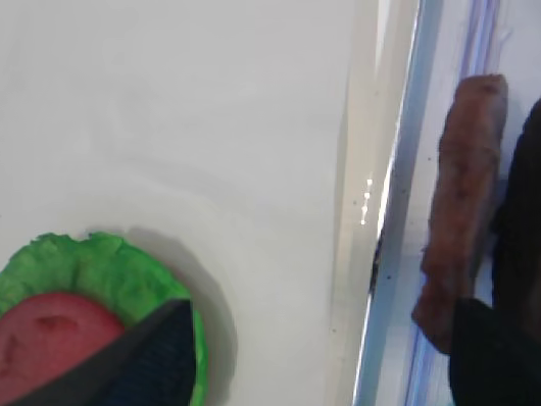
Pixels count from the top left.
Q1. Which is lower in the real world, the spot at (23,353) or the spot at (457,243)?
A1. Of the spot at (23,353) and the spot at (457,243), the spot at (23,353) is lower.

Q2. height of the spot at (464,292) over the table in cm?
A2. Measured up from the table, the spot at (464,292) is at 8.6cm.

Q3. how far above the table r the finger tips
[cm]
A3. To bring its tips level with the table, the hand must descend 10.6cm.

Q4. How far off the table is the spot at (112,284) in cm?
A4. Measured up from the table, the spot at (112,284) is at 2.1cm.

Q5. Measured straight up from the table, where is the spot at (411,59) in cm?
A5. The spot at (411,59) is 0.0cm above the table.

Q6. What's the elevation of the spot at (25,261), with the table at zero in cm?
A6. Measured up from the table, the spot at (25,261) is at 2.1cm.

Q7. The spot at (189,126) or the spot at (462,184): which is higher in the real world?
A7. Of the spot at (189,126) and the spot at (462,184), the spot at (462,184) is higher.

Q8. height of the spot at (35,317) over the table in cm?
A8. Measured up from the table, the spot at (35,317) is at 2.8cm.

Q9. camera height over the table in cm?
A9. The lens's height over the table is 22.4cm.

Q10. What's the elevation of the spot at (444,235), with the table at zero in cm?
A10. Relative to the table, the height of the spot at (444,235) is 8.8cm.

